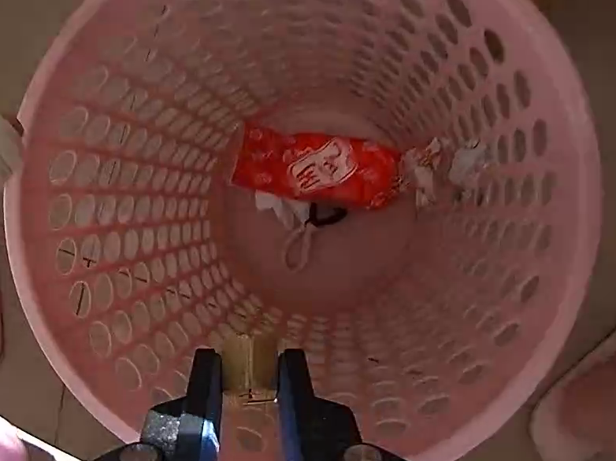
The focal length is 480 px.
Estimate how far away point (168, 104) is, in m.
0.271
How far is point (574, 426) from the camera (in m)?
0.308
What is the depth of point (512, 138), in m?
0.196
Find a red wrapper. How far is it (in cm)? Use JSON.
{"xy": [312, 168], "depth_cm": 35.8}
